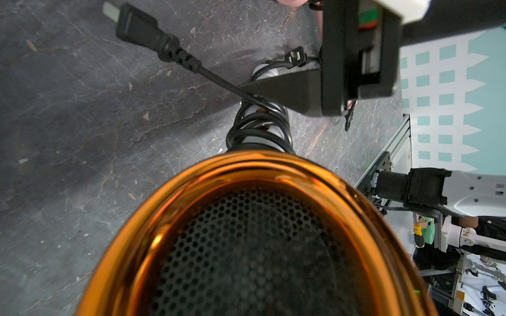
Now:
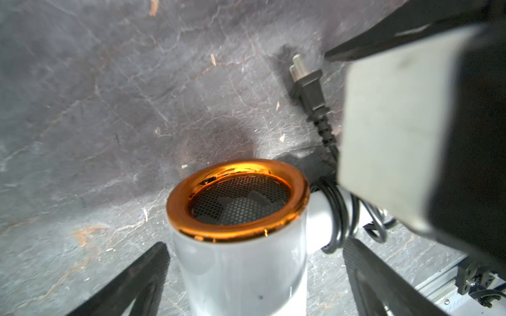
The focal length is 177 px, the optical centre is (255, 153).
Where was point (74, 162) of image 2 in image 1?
out of view
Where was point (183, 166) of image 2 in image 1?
[22, 160]
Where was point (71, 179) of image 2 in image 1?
out of view
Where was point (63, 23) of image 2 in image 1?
out of view
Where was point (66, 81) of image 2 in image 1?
out of view
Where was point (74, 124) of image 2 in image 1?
out of view
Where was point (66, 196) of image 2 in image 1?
out of view
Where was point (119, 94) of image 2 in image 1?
out of view
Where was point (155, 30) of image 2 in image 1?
out of view
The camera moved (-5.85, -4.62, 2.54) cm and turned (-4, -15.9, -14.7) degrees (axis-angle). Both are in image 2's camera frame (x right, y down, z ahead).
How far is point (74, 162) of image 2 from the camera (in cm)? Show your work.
In image 1: out of view, so can't triangulate
Depth ≈ 10.2 cm
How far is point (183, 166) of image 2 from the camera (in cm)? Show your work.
In image 1: (22, 160)
Lens distortion: small
With the camera's turn undone = (22, 160) rotated by (4, 15.9, 14.7) degrees = (126, 107)
Disparity in y = 107 − 166 = -59 px
Pixels from centre = 107 − 153 = -46 px
Depth = (focal length × move down − pixels from centre × move ahead) ÷ disparity = (177 × (-4.62) − (-46) × 2.54) ÷ (-59) = (-817.74 − (-116.84)) ÷ (-59) = -700.9 ÷ (-59) = 11.9 cm
